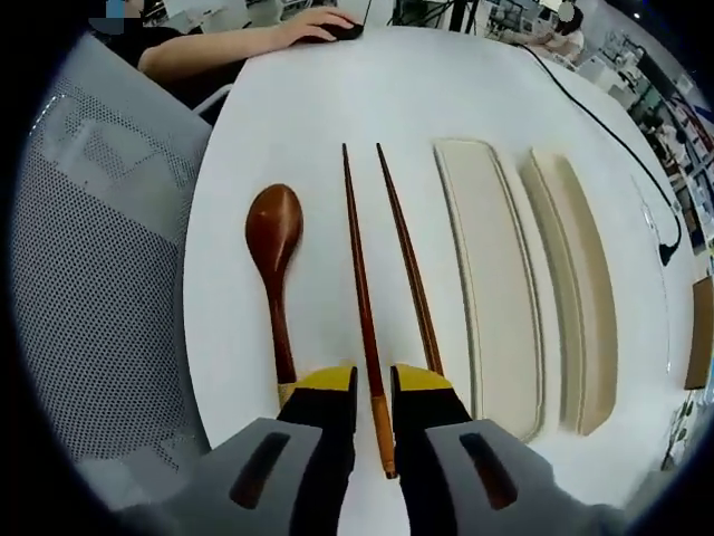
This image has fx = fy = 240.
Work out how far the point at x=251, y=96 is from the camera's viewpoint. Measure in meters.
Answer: I'd say 0.204 m.
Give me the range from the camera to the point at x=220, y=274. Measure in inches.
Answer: Its depth is about 5.5 in.
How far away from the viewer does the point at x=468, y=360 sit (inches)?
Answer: Looks like 4.8 in.
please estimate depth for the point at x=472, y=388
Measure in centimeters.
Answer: Looks like 11.7 cm.
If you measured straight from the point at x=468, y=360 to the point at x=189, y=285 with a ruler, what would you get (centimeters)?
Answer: Around 19.7 cm.
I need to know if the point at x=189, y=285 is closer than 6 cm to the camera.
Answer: no
